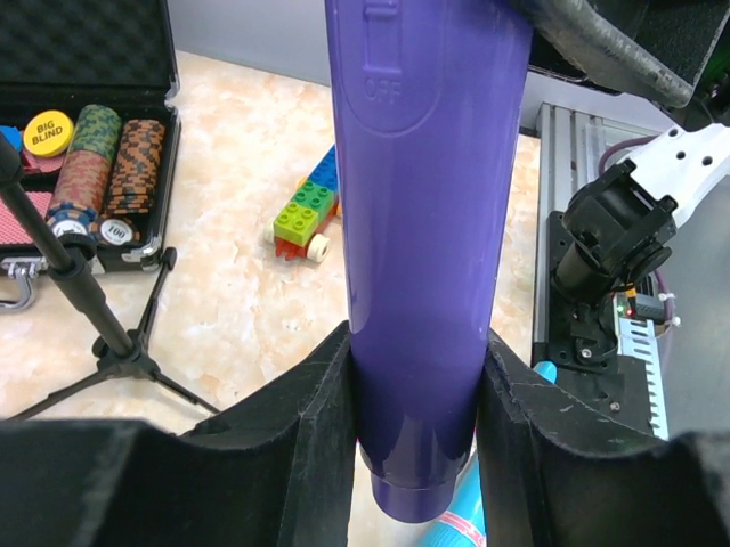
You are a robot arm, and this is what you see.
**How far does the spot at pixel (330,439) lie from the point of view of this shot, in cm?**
It's 9.7 cm away.

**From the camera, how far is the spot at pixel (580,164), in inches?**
Looks like 24.6 in.

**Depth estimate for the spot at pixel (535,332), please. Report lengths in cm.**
About 47.7 cm.

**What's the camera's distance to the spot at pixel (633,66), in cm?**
About 8.6 cm from the camera.

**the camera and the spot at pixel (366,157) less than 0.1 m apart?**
yes

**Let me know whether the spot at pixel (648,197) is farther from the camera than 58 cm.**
no

